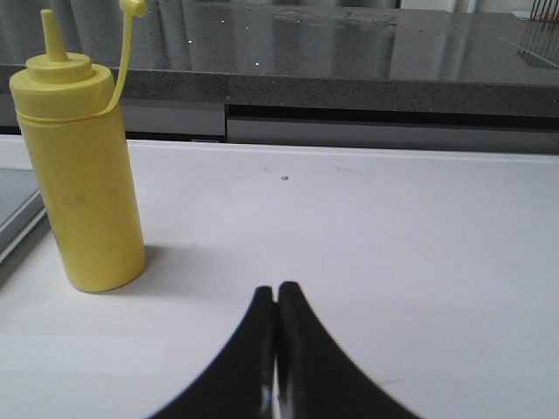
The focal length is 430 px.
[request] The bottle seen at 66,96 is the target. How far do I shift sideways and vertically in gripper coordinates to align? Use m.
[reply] Left: 0.13 metres and up: 0.04 metres.
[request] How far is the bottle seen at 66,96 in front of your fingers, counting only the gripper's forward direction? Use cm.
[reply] Approximately 16 centimetres.
